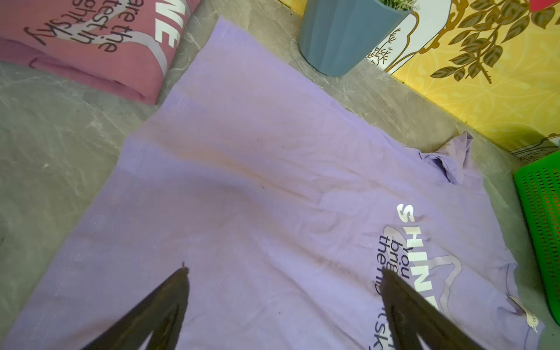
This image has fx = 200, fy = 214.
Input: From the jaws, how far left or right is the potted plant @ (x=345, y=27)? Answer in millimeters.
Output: That's 82 mm to the right.
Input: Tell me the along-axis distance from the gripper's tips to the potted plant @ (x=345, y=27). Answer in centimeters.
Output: It's 24.2 cm.
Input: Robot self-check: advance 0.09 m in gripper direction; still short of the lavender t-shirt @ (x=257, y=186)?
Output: Yes
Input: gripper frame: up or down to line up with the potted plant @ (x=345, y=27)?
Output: In the gripper frame, pointing straight at the potted plant @ (x=345, y=27) requires the gripper to move up.
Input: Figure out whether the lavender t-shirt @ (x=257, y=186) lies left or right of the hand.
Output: Confirmed: left.
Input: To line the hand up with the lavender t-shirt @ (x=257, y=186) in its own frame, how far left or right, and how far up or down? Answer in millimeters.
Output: It's 28 mm to the left and 31 mm down.
